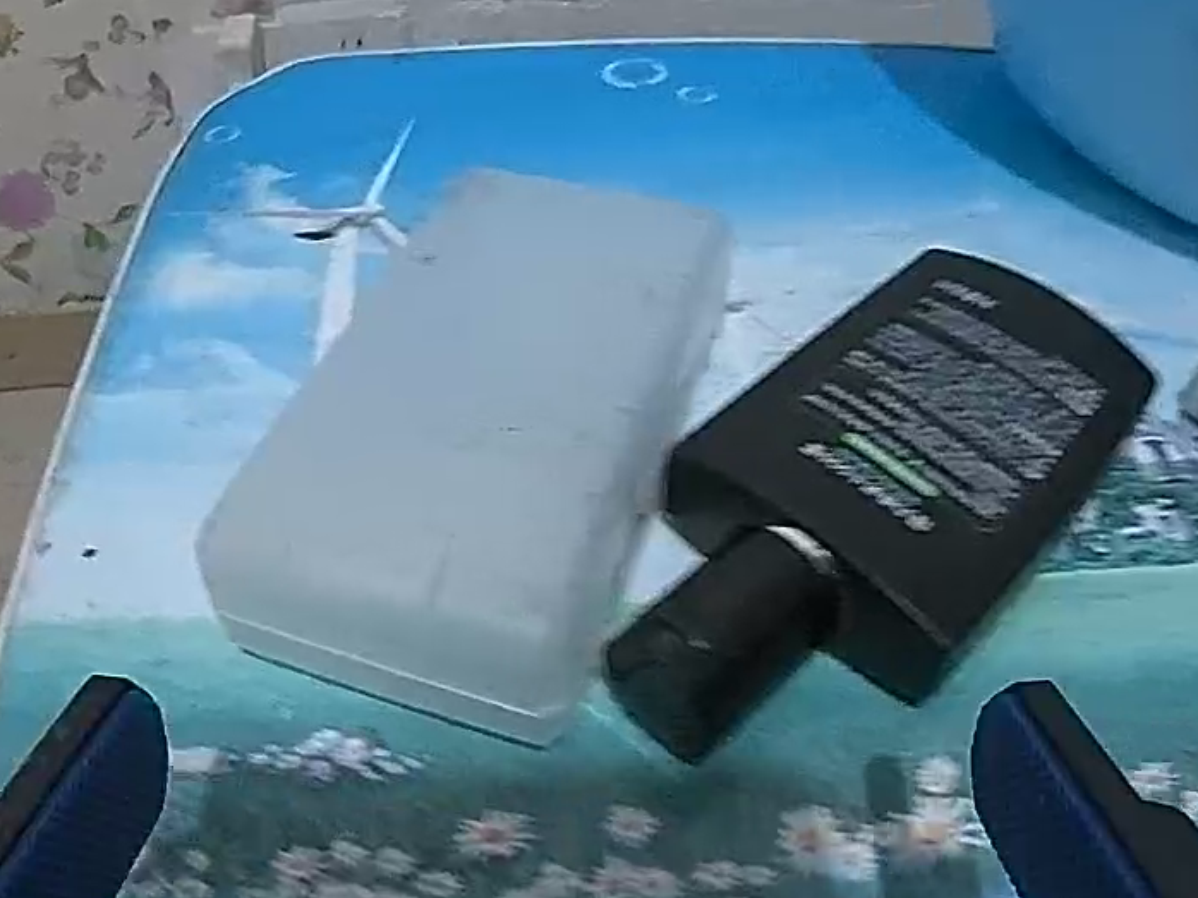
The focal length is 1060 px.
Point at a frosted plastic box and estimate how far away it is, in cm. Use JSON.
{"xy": [429, 527], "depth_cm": 15.1}
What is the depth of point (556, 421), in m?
0.17
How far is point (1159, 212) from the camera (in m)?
0.27
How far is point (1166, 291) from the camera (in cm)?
24.2
